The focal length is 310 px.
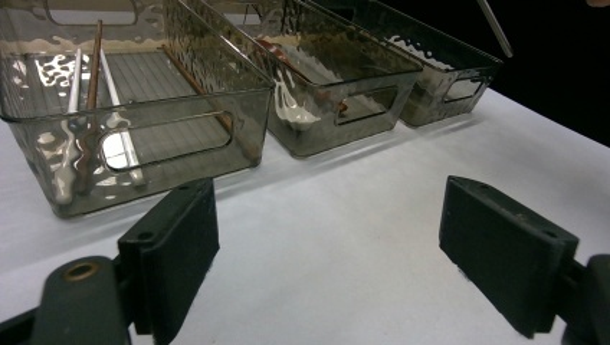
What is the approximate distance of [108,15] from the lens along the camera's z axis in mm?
357

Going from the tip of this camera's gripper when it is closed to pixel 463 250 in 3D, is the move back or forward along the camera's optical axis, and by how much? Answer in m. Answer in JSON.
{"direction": "back", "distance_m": 0.023}

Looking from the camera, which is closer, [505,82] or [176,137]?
[176,137]

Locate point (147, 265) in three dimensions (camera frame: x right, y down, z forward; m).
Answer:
(-0.032, 0.019, 0.063)

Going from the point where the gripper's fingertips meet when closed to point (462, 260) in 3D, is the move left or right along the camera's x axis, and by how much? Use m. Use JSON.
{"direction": "right", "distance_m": 0.037}

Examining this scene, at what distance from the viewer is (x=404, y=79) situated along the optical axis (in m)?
0.310

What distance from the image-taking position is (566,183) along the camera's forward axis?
363 millimetres

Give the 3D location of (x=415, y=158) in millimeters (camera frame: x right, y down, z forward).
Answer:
(118, -15, 335)

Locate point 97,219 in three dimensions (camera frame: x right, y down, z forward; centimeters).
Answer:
(-13.6, 3.0, 20.2)

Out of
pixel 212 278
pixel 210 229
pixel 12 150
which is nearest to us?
pixel 210 229

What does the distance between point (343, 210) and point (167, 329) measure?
0.648 ft

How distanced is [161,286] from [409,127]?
0.367 m

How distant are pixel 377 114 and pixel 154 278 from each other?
0.292 meters

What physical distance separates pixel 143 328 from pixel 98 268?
0.017m

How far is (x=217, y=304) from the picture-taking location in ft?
0.584

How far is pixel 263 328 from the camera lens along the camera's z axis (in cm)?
17.4

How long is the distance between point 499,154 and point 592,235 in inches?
4.85

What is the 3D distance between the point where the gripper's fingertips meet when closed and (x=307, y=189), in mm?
153

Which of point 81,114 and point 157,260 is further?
point 81,114

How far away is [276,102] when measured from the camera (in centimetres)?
28.7

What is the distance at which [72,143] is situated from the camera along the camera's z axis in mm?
168

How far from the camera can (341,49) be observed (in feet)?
1.402

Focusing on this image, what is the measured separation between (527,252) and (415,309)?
0.151m

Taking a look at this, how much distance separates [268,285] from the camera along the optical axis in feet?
0.633

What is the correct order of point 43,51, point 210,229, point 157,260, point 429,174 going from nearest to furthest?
point 157,260 → point 210,229 → point 429,174 → point 43,51

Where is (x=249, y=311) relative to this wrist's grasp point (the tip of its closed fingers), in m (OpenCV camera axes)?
(-0.041, 0.072, 0.065)

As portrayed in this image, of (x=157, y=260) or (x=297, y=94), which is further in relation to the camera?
(x=297, y=94)
